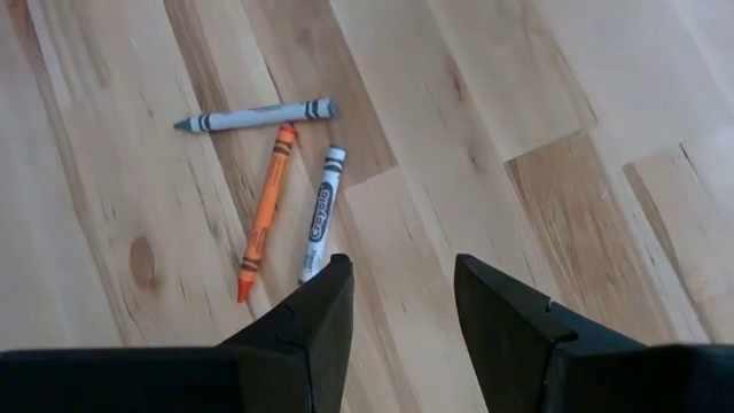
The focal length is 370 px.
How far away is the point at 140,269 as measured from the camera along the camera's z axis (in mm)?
207

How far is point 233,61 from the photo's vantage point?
0.200 meters

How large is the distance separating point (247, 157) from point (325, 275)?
13.0 cm

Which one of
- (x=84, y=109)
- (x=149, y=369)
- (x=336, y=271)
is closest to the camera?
(x=149, y=369)

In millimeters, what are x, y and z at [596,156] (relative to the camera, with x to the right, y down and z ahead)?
(97, -22, 160)

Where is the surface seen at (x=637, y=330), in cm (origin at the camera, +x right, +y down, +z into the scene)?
(11.1, 5.2, 15.4)

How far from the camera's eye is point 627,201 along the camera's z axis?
0.515 feet

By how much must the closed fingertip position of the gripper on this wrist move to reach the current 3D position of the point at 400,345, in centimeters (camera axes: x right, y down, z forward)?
(0.2, 4.7, 6.5)

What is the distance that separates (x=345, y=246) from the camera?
0.182 m

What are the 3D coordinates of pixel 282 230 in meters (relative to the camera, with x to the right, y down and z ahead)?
(-0.047, 0.012, 0.190)

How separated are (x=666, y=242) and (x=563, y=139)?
6.0cm

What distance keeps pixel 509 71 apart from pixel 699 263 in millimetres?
113

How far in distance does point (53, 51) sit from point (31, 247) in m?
0.122

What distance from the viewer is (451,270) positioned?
171mm

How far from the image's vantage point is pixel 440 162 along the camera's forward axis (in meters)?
0.174

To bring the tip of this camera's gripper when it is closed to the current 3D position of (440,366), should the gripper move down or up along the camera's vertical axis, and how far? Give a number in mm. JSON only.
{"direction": "down", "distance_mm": 55}

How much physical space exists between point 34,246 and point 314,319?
25.3 centimetres

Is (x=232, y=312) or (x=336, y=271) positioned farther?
(x=232, y=312)

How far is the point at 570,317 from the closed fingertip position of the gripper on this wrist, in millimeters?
49

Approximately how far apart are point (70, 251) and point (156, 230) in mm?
62

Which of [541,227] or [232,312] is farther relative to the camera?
[232,312]

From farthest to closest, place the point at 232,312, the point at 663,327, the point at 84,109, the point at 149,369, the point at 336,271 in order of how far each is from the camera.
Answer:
1. the point at 84,109
2. the point at 232,312
3. the point at 663,327
4. the point at 336,271
5. the point at 149,369

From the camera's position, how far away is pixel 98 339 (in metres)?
0.211

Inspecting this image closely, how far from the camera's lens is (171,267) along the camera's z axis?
0.203m

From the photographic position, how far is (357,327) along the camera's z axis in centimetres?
17.9

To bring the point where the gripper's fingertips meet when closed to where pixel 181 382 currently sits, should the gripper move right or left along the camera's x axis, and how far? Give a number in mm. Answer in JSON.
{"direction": "left", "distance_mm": 28}

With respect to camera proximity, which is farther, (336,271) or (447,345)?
(447,345)
